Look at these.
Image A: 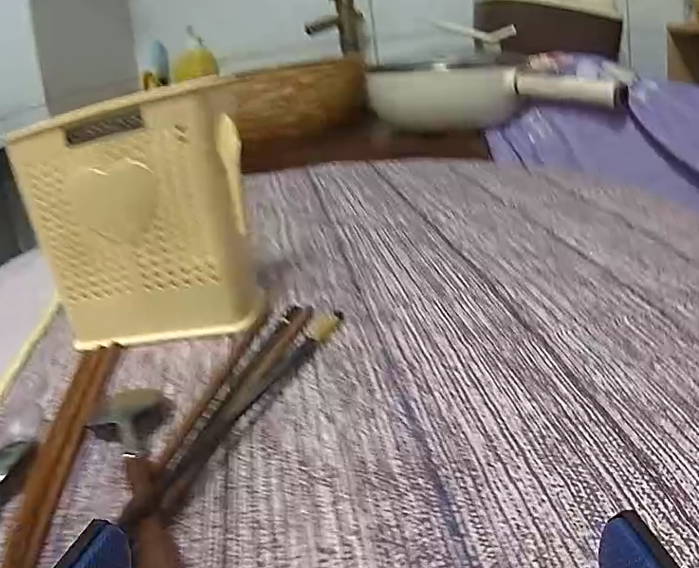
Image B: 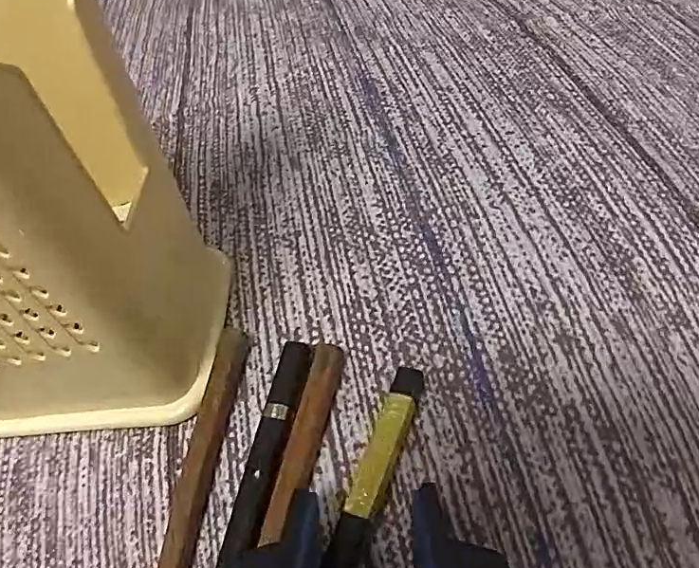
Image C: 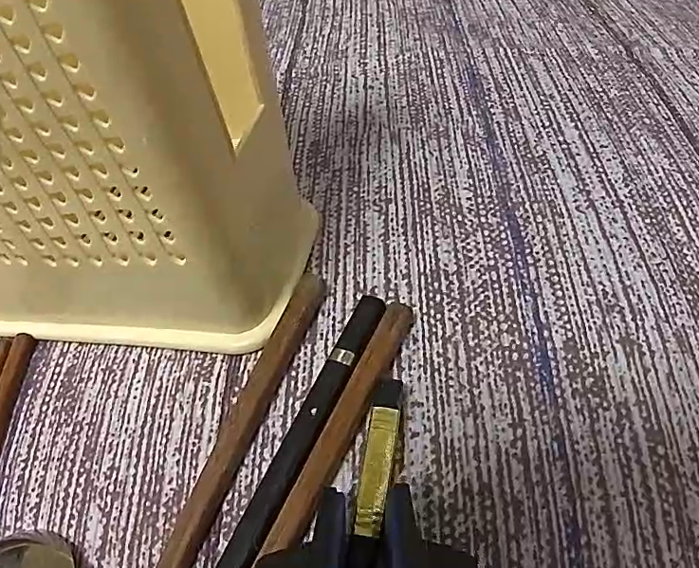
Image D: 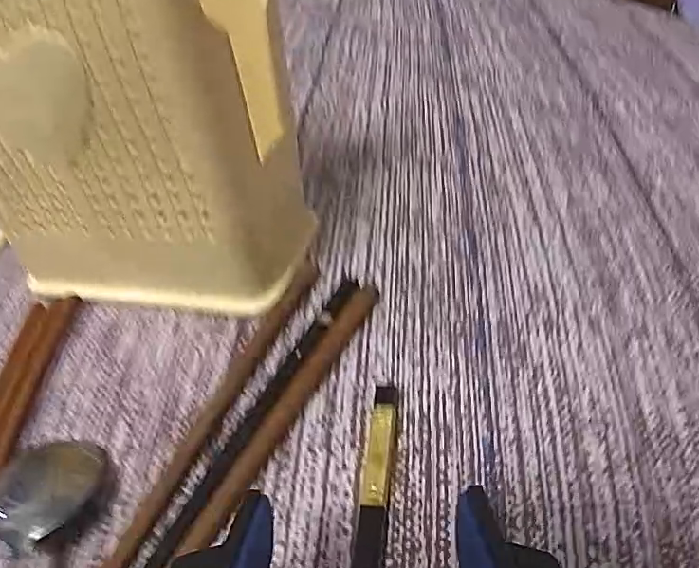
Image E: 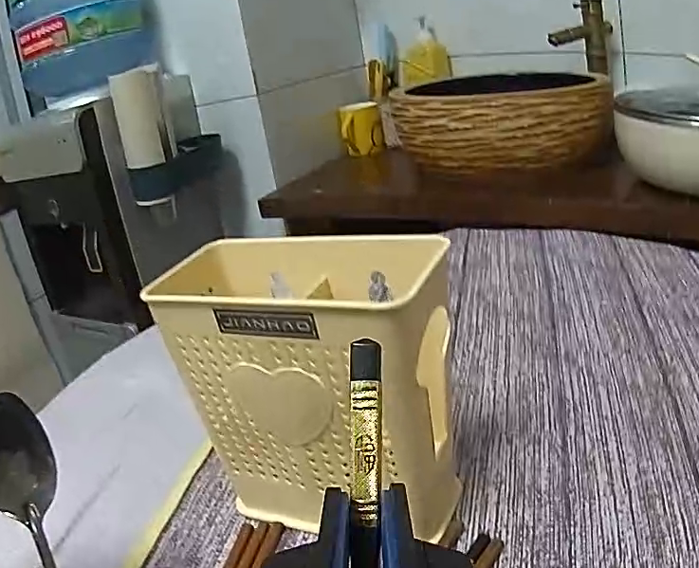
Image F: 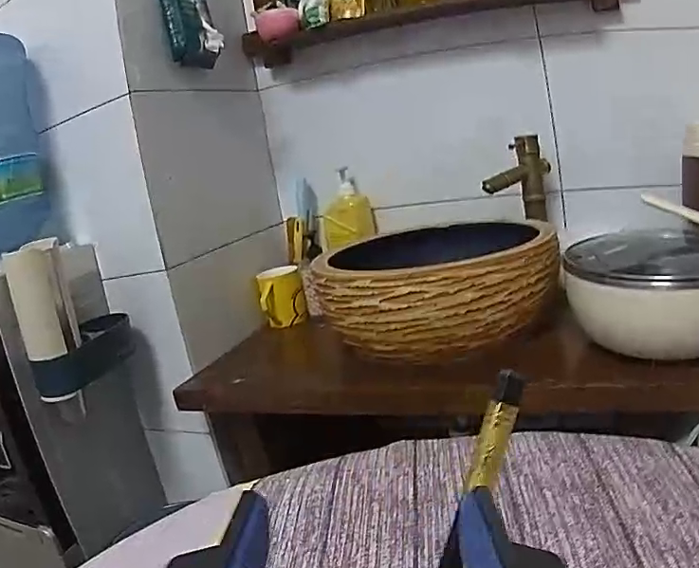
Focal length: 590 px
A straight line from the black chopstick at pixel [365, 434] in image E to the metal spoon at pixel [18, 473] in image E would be 17 cm long.
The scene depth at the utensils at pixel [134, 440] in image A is 26 cm.
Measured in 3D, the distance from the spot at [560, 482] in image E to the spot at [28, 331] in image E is 116 cm.
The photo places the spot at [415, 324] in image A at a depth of 33 cm.
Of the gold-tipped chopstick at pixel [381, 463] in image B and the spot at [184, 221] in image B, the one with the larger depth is the spot at [184, 221] in image B.
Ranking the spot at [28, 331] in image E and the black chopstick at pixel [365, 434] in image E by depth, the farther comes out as the spot at [28, 331] in image E.
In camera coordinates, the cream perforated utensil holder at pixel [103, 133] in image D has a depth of 17 cm.
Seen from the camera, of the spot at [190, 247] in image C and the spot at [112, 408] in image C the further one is the spot at [112, 408] in image C.
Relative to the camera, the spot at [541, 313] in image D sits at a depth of 19 cm.
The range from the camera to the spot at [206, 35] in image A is 129 cm.
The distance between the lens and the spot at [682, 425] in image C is 12 cm.
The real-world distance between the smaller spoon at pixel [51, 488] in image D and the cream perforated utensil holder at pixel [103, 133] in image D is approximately 11 cm.
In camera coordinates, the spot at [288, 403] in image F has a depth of 81 cm.
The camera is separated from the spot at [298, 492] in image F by 52 cm.
